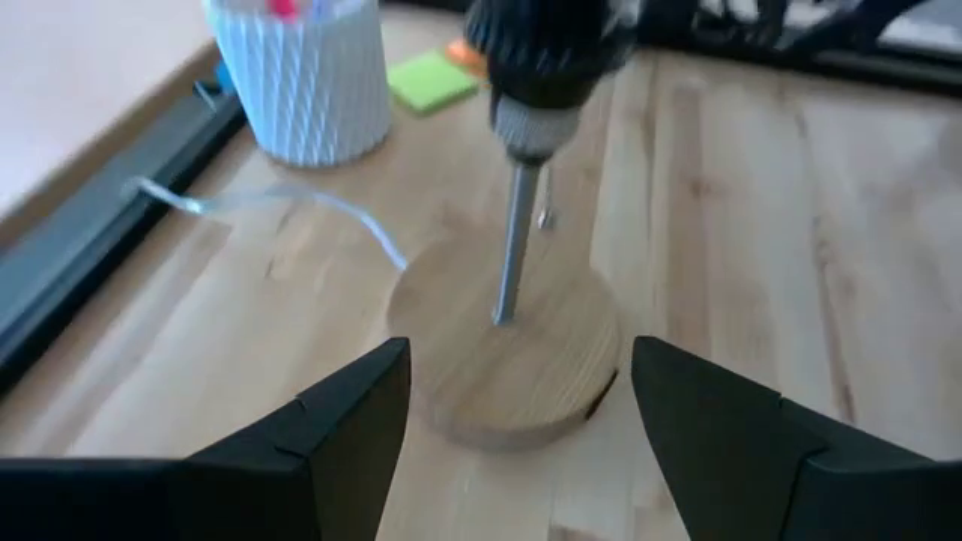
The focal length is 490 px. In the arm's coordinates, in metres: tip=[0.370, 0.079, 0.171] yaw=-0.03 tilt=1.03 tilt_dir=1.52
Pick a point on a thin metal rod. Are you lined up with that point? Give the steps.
Thin metal rod: at (526, 172)
Where the gripper would land if lowered vertically: (495, 530)
Gap right in the picture: about 0.007 m
Gap up in the picture: about 0.093 m
Picture right, in the arm's axes = (cos(yaw), sin(yaw)) = (cos(-0.03), sin(-0.03)) = (1.000, -0.030)
Picture up, in the arm's axes = (-sin(yaw), cos(yaw)) = (0.030, 1.000)
Move = gap right * picture right + gap up * picture up = 0.007 * (1.000, -0.030) + 0.093 * (0.030, 1.000) = (0.010, 0.093) m
Goal = tip + move = (0.370, 0.079) + (0.010, 0.093) = (0.380, 0.172) m
Length of the move = sqrt(0.010^2 + 0.093^2) = 0.094 m
Lined up (within 0.02 m)? 0.094 >= 0.02, so no
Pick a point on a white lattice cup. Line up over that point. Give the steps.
White lattice cup: at (305, 60)
Where the gripper would land if lowered vertically: (495, 530)
Gap right in the picture: about -0.128 m
Gap up in the picture: about 0.264 m
Picture right, in the arm's axes = (cos(yaw), sin(yaw)) = (cos(-0.03), sin(-0.03)) = (1.000, -0.030)
Picture up, in the arm's axes = (-sin(yaw), cos(yaw)) = (0.030, 1.000)
Move = gap right * picture right + gap up * picture up = -0.128 * (1.000, -0.030) + 0.264 * (0.030, 1.000) = (-0.120, 0.268) m
Goal = tip + move = (0.370, 0.079) + (-0.120, 0.268) = (0.250, 0.347) m
Length of the move = sqrt((-0.120)^2 + 0.268^2) = 0.294 m
Lined up before moving (within 0.02 m)? 0.294 >= 0.02, so no
